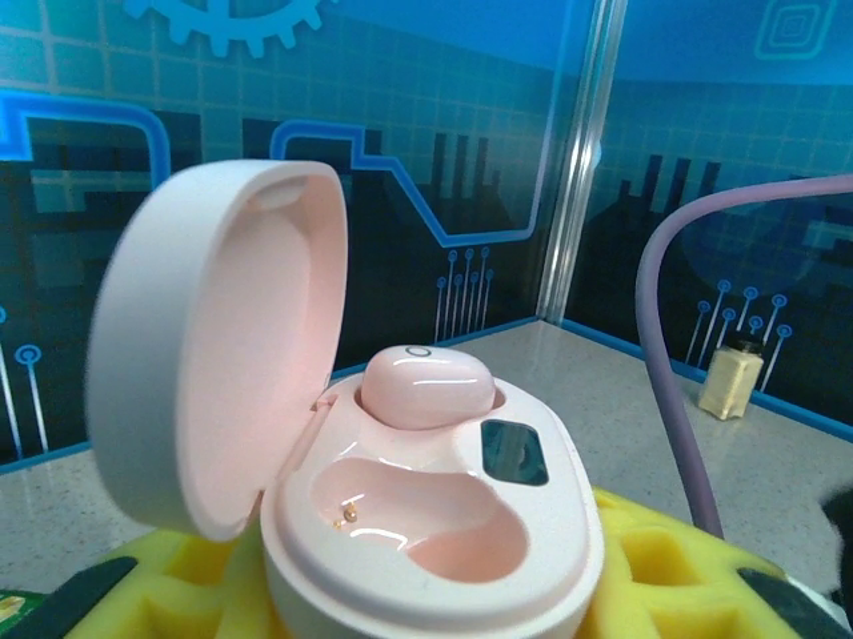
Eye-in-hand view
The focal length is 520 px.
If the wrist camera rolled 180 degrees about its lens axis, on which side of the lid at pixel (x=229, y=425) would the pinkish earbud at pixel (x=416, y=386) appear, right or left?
Left.
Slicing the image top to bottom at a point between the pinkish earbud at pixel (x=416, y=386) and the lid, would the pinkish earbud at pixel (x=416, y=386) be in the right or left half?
Right.
